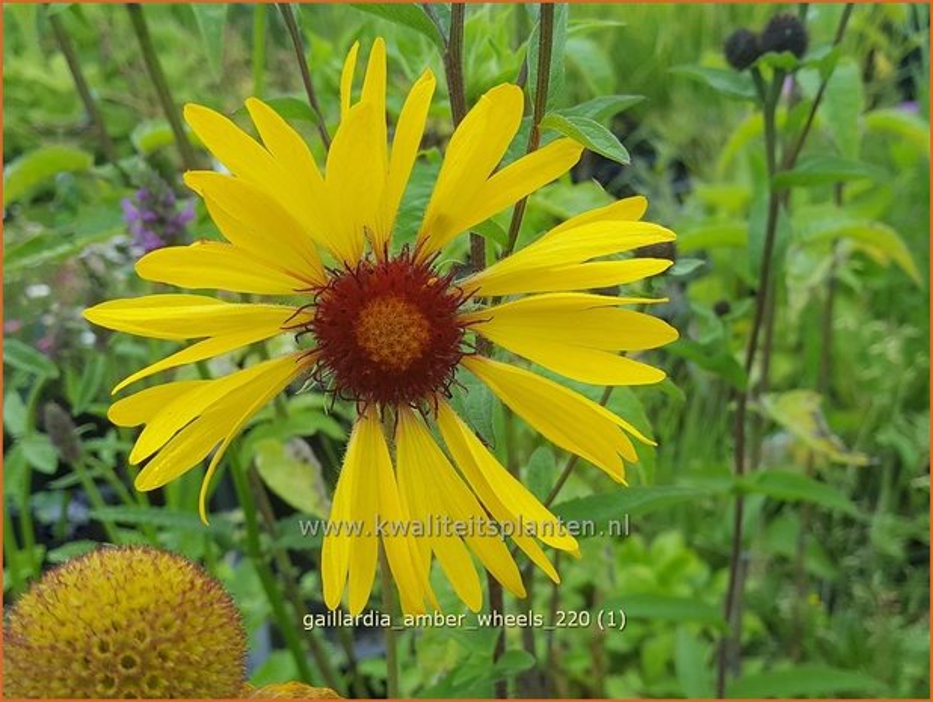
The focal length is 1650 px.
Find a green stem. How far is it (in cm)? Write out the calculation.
Pixel: (266, 571)
Edges: (233, 453), (305, 680)
Size in pixels = √((305 - 233)² + (680 - 453)²) = 238 px
Real size ≈ 5.1 cm
Depth = focal length · real size / size in pixels = 1650 · 5.1 / 238 = 35.4 cm
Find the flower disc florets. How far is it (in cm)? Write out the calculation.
Pixel: (388, 331)
Edges: (319, 372), (459, 289)
Size in pixels = √((459 - 319)² + (372 - 289)²) = 163 px
Real size ≈ 2.6 cm
Depth = focal length · real size / size in pixels = 1650 · 2.6 / 163 = 26.3 cm
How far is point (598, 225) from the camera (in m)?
0.24
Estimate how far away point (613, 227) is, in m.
0.24
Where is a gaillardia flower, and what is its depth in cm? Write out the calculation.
Pixel: (394, 329)
Edges: (186, 180), (634, 456)
Size in pixels = √((634 - 186)² + (456 - 180)²) = 526 px
Real size ≈ 7.9 cm
Depth = focal length · real size / size in pixels = 1650 · 7.9 / 526 = 24.8 cm
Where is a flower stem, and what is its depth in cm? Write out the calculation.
Pixel: (752, 347)
Edges: (722, 692), (849, 3)
Size in pixels = √((849 - 722)² + (692 - 3)²) = 701 px
Real size ≈ 16.6 cm
Depth = focal length · real size / size in pixels = 1650 · 16.6 / 701 = 39.1 cm
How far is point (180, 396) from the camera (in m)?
0.24
